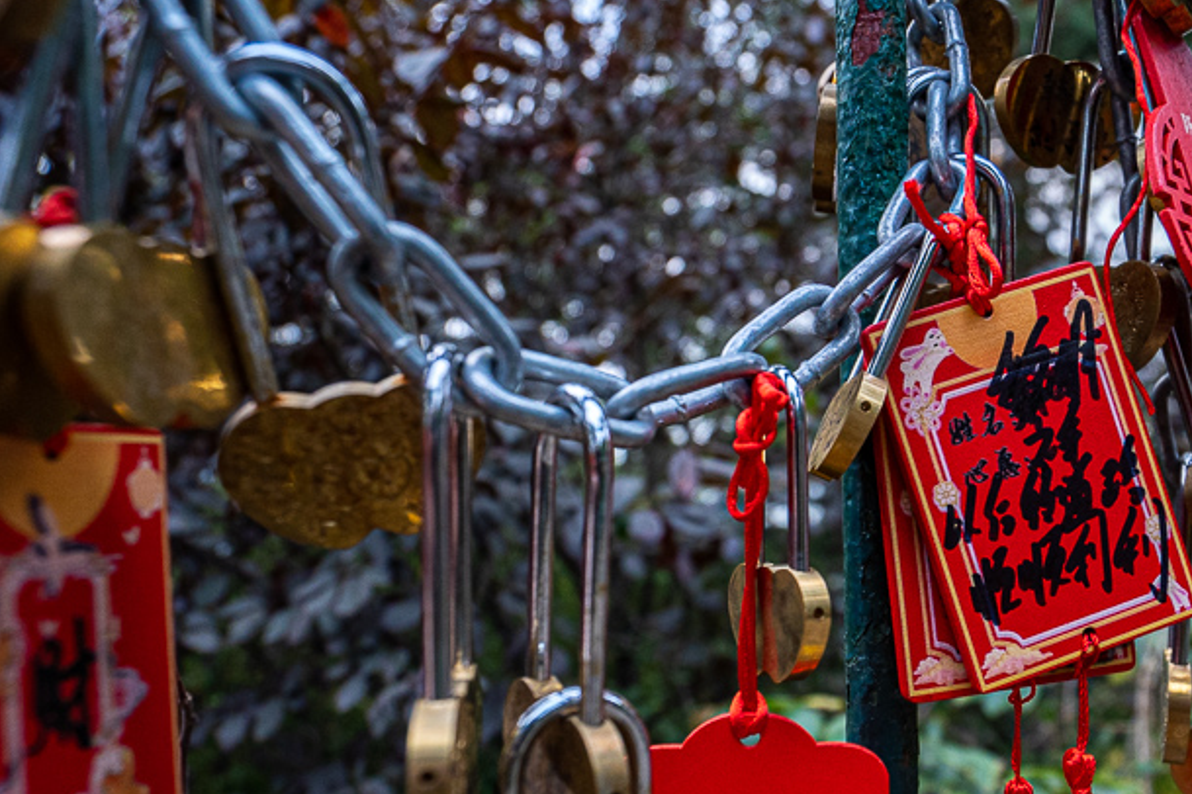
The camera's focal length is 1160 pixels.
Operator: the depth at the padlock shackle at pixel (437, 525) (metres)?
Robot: 0.222 metres.
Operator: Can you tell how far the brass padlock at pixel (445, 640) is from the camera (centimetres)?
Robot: 21.9 centimetres.
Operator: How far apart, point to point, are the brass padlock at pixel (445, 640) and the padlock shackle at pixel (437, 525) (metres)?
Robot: 0.022 metres.
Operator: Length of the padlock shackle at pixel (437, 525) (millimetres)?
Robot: 67 millimetres.
